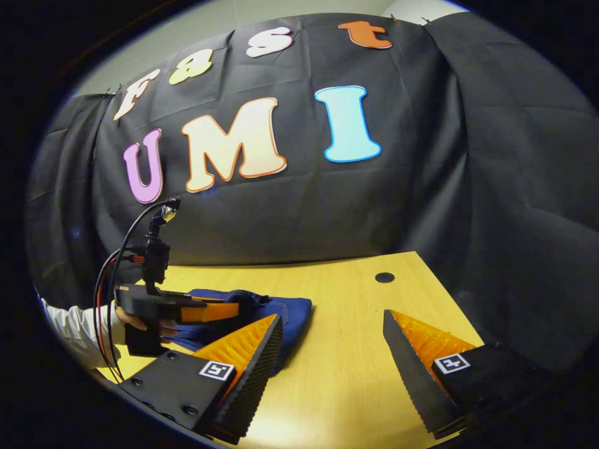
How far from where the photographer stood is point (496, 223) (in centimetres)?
46.0

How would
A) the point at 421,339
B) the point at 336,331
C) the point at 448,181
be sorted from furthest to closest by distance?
1. the point at 448,181
2. the point at 336,331
3. the point at 421,339

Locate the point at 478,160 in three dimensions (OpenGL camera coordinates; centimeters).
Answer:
(61.8, 26.8, -47.5)

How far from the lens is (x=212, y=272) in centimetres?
77.5

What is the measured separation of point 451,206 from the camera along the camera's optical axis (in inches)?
22.59

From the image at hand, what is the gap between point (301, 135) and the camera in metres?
0.582

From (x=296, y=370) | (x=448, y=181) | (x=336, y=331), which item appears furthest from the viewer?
(x=448, y=181)

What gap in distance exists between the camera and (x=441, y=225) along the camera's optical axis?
60.0 cm

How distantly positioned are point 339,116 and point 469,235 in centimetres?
69.2

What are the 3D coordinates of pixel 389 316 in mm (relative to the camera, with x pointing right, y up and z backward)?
(65, -79, -127)

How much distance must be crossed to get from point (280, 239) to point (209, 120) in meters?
0.564

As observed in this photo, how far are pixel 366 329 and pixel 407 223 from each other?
1.423 feet

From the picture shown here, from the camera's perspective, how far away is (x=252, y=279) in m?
0.671

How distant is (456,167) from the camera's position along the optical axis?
53.7 cm

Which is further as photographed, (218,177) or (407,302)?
(218,177)

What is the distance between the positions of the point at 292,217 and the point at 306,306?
0.322 metres

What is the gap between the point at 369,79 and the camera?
48.9cm

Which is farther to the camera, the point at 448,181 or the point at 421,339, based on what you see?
the point at 448,181

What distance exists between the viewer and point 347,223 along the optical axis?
24.88 inches

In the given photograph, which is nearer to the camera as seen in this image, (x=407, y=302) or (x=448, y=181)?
(x=407, y=302)

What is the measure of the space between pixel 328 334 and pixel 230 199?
544mm

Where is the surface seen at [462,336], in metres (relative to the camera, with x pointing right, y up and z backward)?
(0.296, -0.243, -0.231)

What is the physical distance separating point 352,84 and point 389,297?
0.743m
